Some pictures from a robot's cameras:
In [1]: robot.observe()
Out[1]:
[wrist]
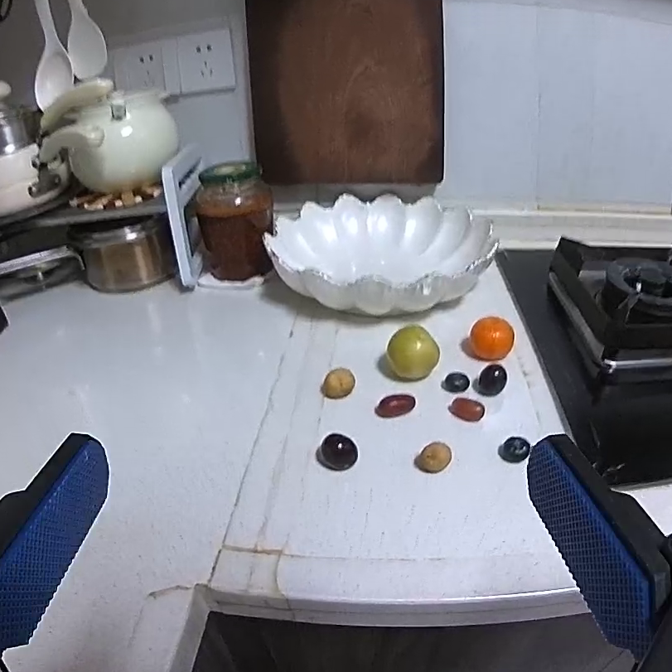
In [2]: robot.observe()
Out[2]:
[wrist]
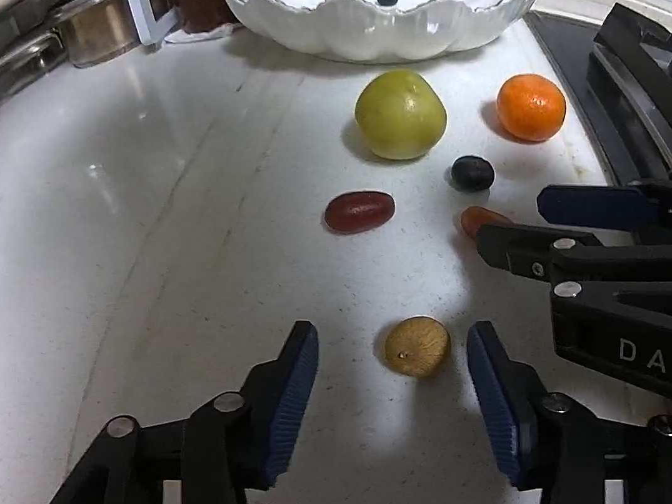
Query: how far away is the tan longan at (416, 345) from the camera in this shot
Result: 0.127 m
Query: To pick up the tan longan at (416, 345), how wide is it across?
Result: 0.023 m
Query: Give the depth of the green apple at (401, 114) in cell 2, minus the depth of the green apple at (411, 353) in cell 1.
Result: -0.261 m
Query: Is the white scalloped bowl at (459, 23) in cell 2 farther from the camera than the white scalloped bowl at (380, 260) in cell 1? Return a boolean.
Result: false
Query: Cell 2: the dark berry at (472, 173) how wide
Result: 0.024 m
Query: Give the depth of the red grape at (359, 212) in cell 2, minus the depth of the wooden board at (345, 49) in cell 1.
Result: -0.458 m
